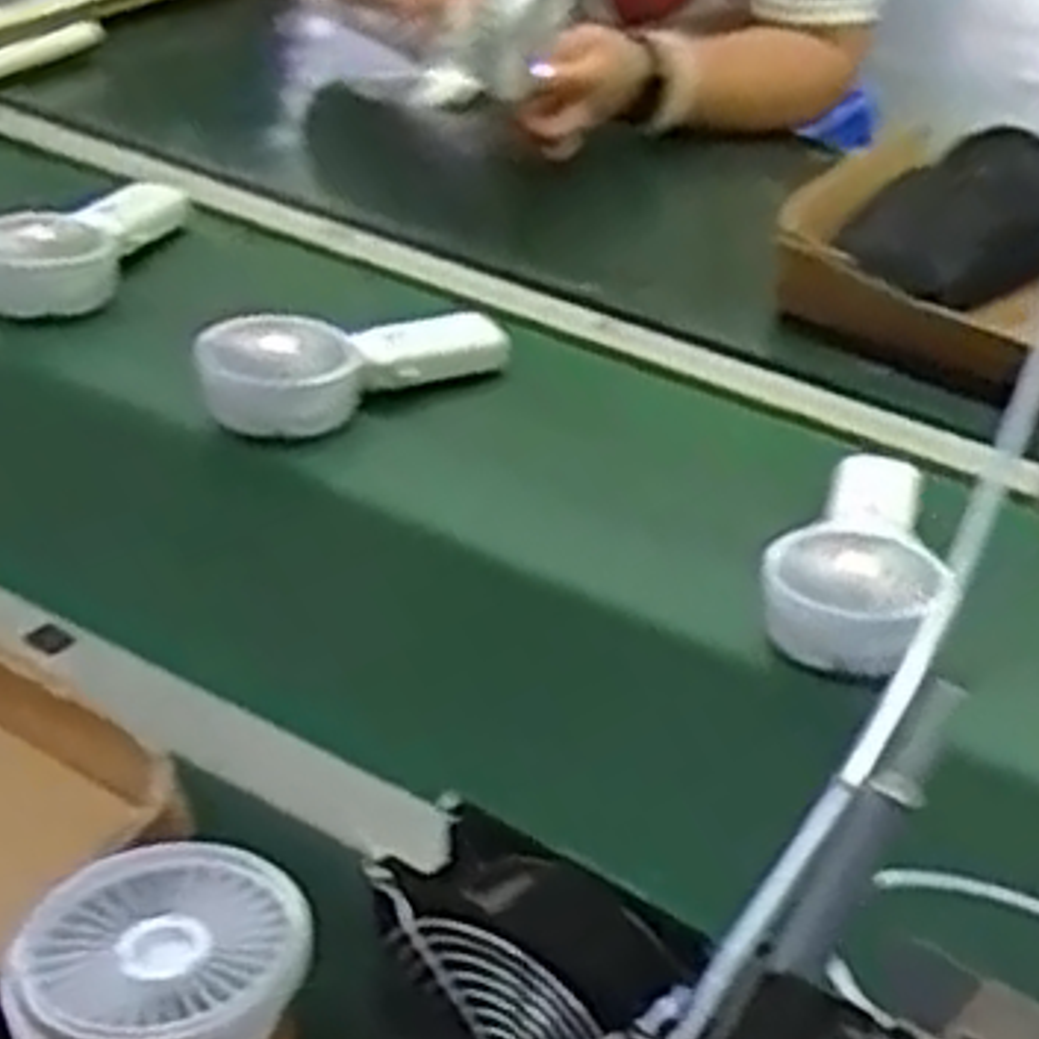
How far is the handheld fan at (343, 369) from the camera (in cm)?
101.1
